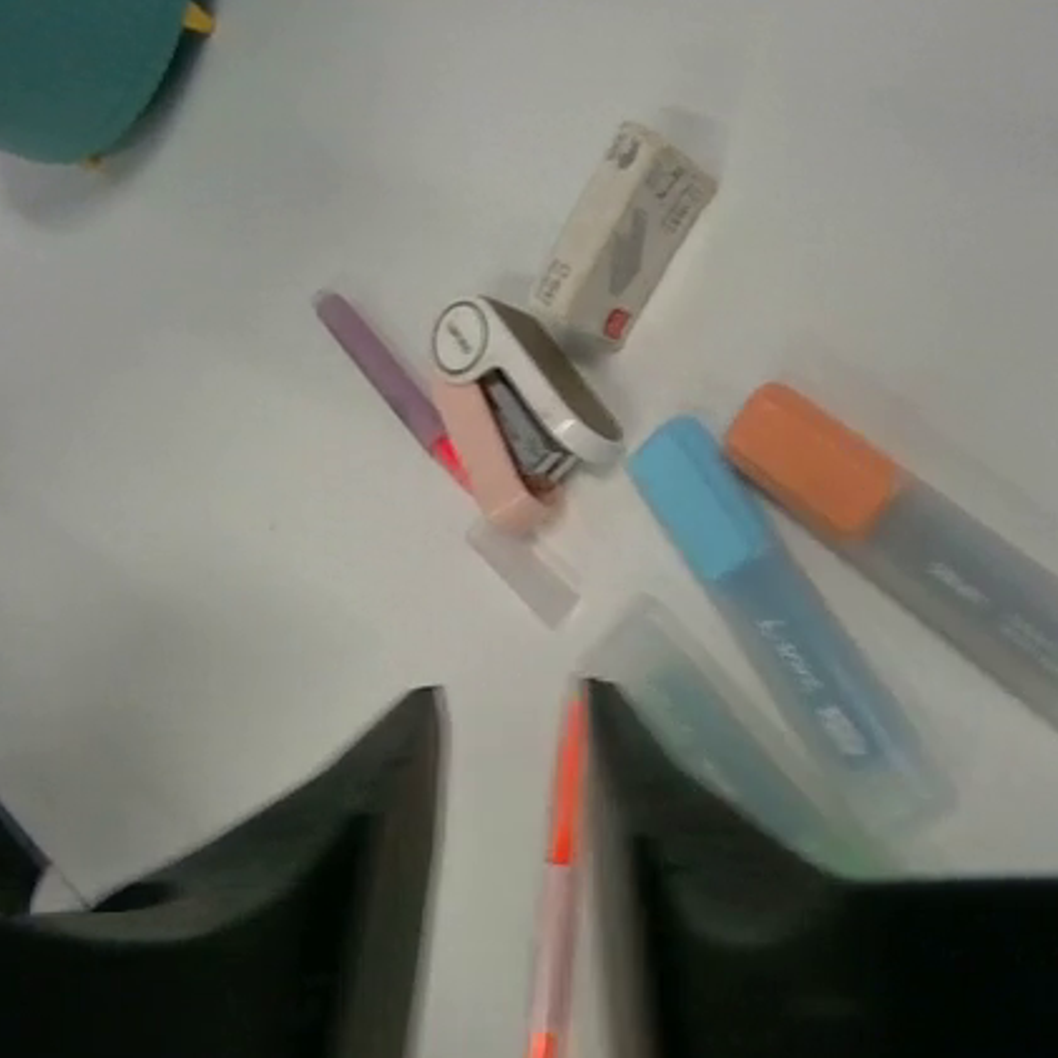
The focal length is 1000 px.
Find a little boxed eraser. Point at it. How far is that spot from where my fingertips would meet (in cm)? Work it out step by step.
Where the fingertips would meet: at (512, 706), depth: about 14.9 cm
Little boxed eraser: at (647, 194), depth: about 25.2 cm
Forward = object depth - fingertip depth = 25.2 - 14.9 = 10.3 cm
Right of the fingertips: about 3.0 cm
Down from the fingertips: about -11.6 cm
Straight-line distance = sqrt(forward^2 + right^2 + down^2) = sqrt(10.3^2 + 3.0^2 + (-11.6)^2) = 15.8 cm
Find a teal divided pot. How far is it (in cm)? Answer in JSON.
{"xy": [36, 61], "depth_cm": 36.4}
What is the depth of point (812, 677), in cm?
23.6
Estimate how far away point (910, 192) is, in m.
0.237
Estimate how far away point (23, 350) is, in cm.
47.3
